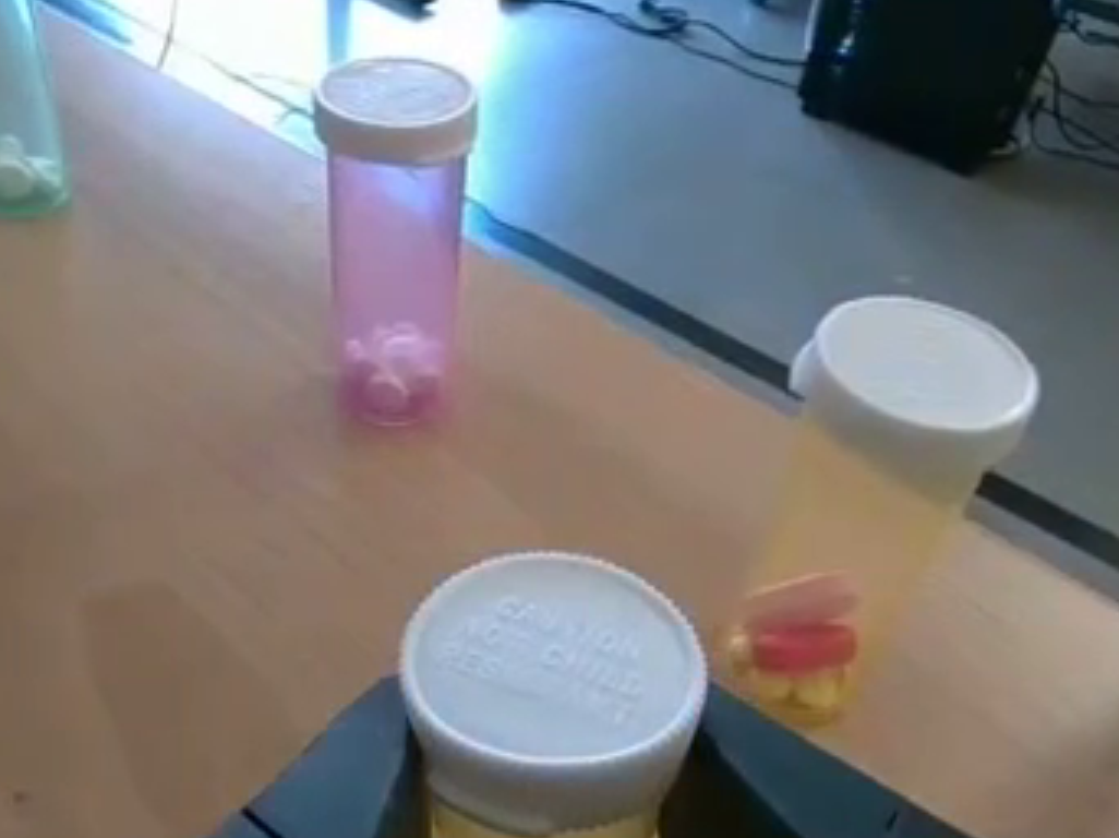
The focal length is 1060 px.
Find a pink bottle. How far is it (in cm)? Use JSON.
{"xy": [390, 103], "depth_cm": 16.5}
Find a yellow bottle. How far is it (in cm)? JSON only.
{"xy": [551, 649], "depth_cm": 9.1}
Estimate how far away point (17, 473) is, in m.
0.192
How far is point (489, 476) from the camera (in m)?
0.198
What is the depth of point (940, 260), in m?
2.109
